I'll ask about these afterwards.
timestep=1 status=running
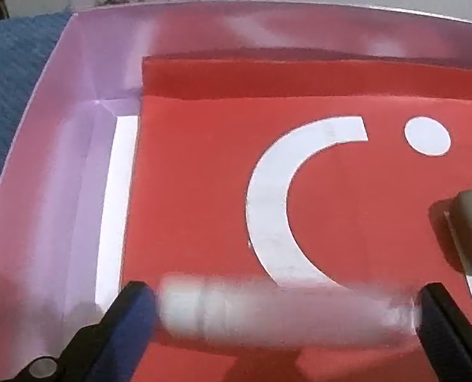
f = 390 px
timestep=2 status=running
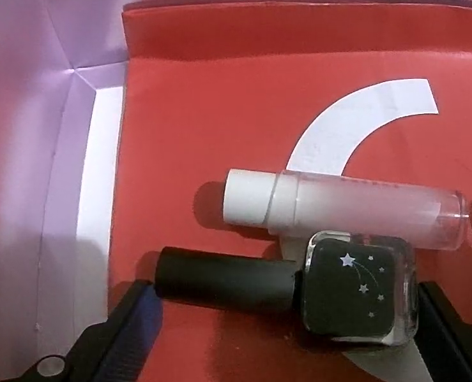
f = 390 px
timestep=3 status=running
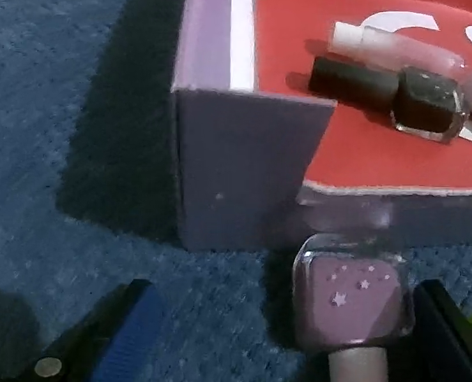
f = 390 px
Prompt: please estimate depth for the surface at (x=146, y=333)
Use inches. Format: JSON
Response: {"value_in": 3.9}

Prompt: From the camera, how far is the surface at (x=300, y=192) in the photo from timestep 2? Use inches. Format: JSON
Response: {"value_in": 5.0}

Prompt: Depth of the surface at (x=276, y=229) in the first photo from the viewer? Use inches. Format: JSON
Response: {"value_in": 7.6}

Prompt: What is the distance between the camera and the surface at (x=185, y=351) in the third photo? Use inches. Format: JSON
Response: {"value_in": 4.4}

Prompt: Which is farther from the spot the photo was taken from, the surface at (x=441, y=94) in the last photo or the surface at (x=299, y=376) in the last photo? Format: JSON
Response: {"value": "surface at (x=441, y=94) in the last photo"}

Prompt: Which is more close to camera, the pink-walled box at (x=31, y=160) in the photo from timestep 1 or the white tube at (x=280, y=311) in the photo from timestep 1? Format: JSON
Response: {"value": "white tube"}

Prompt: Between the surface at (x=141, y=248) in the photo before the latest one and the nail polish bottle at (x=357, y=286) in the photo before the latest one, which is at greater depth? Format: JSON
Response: {"value": "surface at (x=141, y=248) in the photo before the latest one"}

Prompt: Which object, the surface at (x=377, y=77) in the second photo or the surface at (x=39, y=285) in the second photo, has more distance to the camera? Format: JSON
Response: {"value": "surface at (x=377, y=77) in the second photo"}

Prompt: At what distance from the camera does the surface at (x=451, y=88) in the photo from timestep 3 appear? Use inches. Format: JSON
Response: {"value_in": 6.5}

